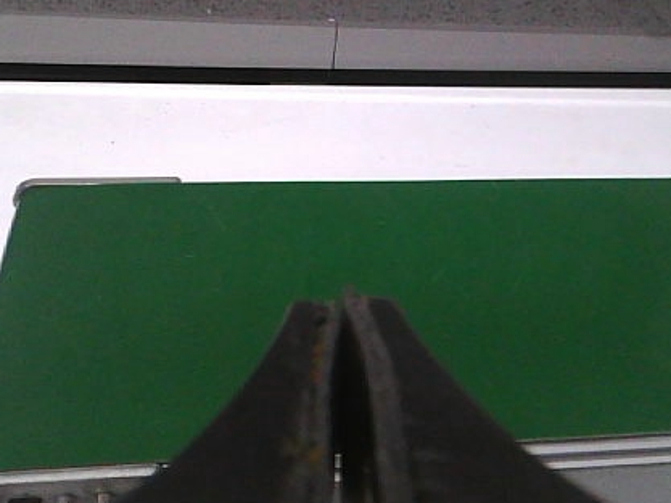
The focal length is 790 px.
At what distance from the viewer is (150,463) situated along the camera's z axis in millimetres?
300

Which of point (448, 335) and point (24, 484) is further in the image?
point (448, 335)

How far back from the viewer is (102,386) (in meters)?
0.321

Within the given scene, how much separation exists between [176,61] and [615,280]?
1.122 feet

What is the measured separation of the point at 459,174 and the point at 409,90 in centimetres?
9.5

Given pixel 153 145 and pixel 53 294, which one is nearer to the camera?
pixel 53 294

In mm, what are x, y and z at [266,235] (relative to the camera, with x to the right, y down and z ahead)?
(-33, -8, 382)

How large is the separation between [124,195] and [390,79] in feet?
0.878

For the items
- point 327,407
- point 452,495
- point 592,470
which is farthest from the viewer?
point 592,470

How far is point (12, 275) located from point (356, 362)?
294 mm

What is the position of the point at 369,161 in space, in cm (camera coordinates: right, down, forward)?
(2.3, -6.0, 52.8)

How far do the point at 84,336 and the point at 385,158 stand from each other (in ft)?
0.851

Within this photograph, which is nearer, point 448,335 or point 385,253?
point 448,335

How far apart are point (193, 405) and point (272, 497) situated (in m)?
0.261

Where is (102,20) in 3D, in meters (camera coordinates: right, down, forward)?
(-0.159, -0.157, 0.529)

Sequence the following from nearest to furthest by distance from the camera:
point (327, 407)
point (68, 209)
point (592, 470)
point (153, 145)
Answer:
point (327, 407)
point (592, 470)
point (68, 209)
point (153, 145)

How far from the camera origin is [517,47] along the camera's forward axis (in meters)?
0.576

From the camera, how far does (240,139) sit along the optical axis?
0.532 meters

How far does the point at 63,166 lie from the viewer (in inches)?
19.61

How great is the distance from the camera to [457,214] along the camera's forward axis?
403mm

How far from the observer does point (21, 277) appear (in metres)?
0.354

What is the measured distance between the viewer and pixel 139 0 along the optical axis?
0.514 m

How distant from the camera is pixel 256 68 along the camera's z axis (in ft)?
1.893
